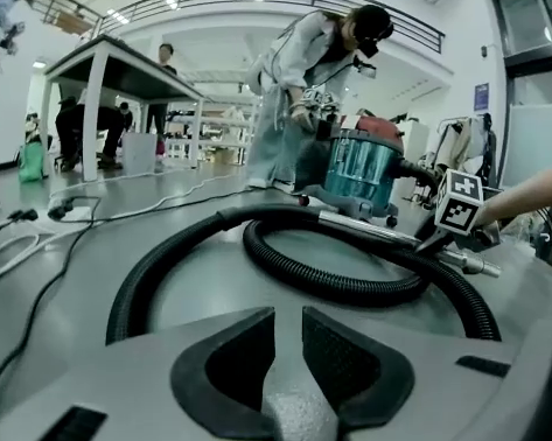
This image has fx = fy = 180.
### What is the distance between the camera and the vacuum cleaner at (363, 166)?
58.3 cm

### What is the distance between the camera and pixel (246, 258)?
33.2 cm

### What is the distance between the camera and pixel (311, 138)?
77.5 cm

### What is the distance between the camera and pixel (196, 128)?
155.3 cm

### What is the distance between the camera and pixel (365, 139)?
54.5 cm

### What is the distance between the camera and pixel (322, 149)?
76.5 cm

